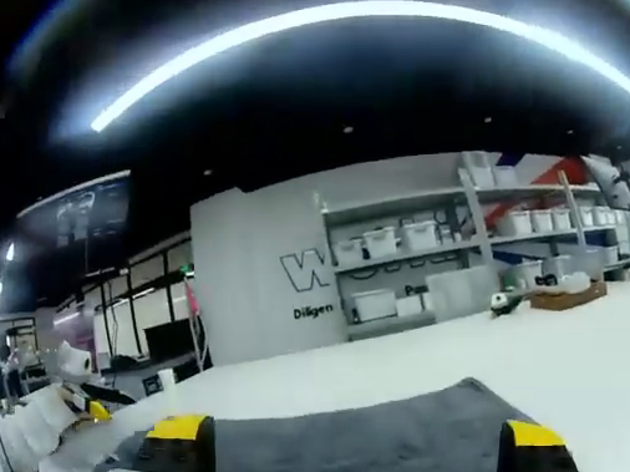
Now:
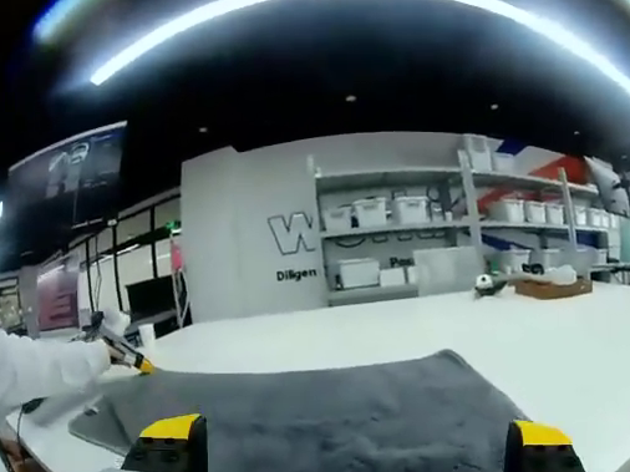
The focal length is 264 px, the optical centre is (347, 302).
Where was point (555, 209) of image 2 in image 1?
[561, 215]
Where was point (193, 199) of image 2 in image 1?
[204, 242]
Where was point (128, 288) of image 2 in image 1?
[146, 331]
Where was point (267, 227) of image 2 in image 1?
[279, 265]
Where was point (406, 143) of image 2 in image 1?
[408, 169]
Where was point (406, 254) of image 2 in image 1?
[420, 281]
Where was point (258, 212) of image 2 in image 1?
[270, 251]
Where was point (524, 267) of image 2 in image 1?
[537, 280]
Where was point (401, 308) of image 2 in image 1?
[419, 337]
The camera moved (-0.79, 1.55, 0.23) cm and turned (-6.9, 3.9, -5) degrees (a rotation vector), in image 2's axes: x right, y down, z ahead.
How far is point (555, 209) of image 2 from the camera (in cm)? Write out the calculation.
Same point in image 1: (561, 215)
Lens distortion: too large to triangulate
Depth by eye ≈ 231.2 cm
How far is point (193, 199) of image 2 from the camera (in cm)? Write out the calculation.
Same point in image 1: (204, 242)
Lens distortion: too large to triangulate
Depth by eye ≈ 261.5 cm
